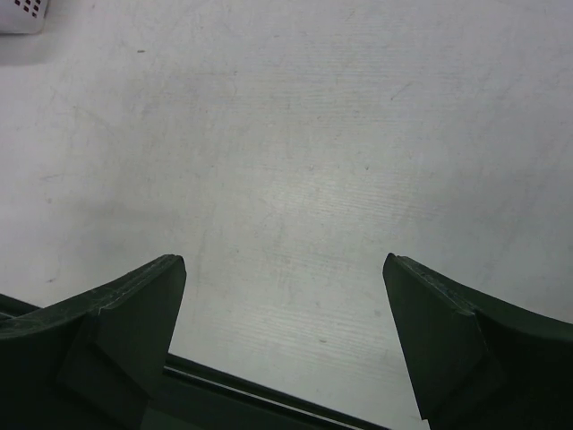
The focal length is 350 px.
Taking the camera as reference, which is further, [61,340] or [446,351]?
[446,351]

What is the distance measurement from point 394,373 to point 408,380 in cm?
1.2

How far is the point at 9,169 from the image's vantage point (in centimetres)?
48.4

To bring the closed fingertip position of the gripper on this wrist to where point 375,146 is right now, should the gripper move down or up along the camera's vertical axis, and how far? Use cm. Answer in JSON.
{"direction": "up", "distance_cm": 8.5}

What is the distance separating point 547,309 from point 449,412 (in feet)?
0.769

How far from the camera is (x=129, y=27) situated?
1.438ft

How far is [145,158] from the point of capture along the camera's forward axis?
408 millimetres

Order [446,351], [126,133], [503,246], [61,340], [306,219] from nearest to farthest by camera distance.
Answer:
[61,340] → [446,351] → [503,246] → [306,219] → [126,133]

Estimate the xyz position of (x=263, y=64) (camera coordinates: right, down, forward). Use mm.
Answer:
(-27, -164, 369)

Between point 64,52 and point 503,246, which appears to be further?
point 64,52

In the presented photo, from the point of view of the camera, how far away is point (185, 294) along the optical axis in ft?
1.221

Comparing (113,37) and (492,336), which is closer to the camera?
(492,336)

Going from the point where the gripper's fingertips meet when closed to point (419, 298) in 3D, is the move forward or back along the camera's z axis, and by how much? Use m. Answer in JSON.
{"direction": "back", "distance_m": 0.035}

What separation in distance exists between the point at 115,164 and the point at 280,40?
0.242 m

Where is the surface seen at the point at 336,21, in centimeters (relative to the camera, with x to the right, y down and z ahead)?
(4.7, -19.8, 34.7)

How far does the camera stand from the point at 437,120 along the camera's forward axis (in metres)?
0.306

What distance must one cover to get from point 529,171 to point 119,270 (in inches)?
16.61

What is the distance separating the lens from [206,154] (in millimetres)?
381

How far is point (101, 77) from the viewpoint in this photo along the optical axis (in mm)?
445

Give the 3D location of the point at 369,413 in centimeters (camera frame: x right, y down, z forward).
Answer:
(6.9, 16.8, 30.3)

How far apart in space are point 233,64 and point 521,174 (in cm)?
30.0

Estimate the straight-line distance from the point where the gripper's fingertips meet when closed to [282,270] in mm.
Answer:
193

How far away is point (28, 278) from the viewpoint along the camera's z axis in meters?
0.451

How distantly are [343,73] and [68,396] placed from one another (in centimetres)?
33.6

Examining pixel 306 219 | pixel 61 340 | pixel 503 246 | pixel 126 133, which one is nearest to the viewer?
pixel 61 340

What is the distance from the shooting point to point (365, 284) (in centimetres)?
31.3

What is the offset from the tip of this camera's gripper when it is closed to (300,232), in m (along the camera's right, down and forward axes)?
(0.014, -0.005, 0.188)
